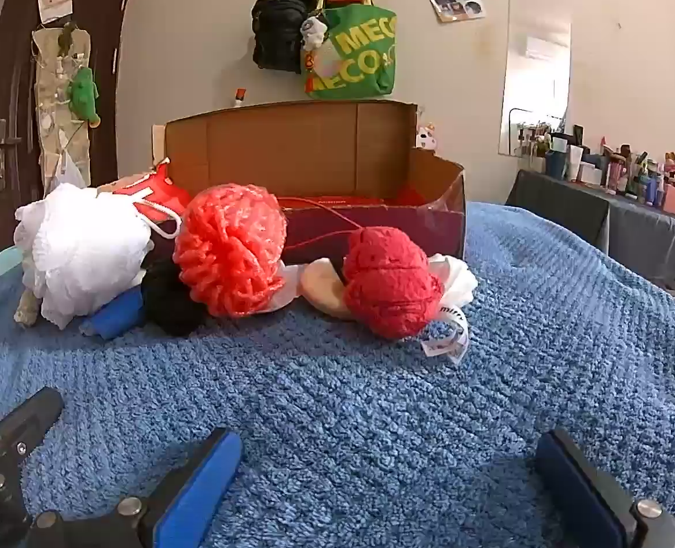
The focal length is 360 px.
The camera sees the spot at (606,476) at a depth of 5.8 cm.
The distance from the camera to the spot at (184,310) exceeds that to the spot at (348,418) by 5.2 cm.
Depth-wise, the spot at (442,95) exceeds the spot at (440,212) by 100.1 cm.
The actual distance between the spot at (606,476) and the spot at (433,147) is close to 132.8 cm.
